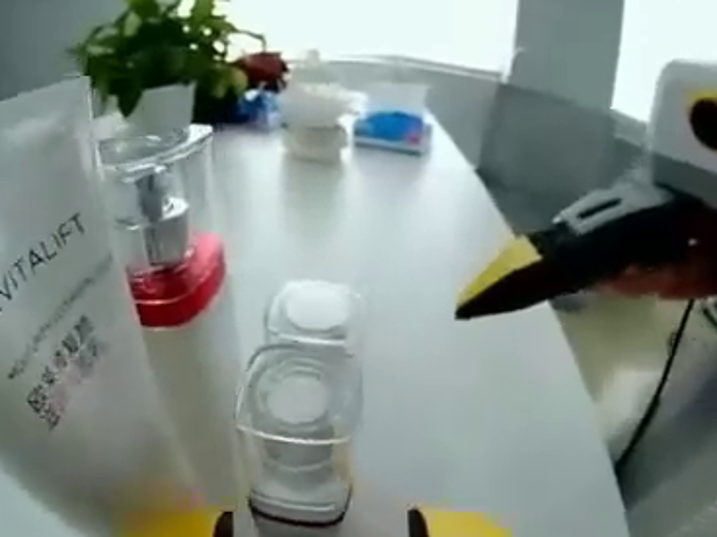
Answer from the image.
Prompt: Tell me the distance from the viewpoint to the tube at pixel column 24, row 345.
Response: The tube at pixel column 24, row 345 sits about 0.049 meters away.

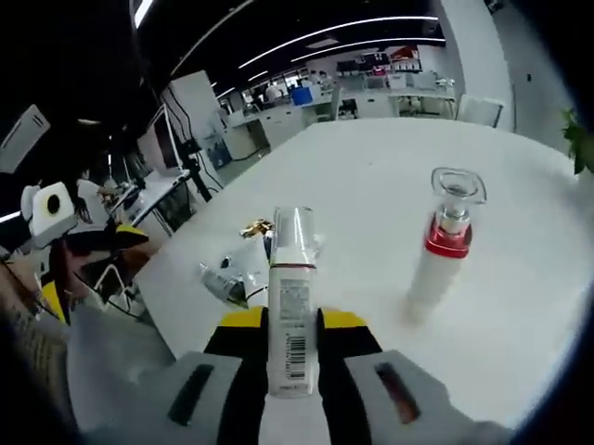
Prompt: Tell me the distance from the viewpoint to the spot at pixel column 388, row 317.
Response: The spot at pixel column 388, row 317 sits about 0.195 meters away.

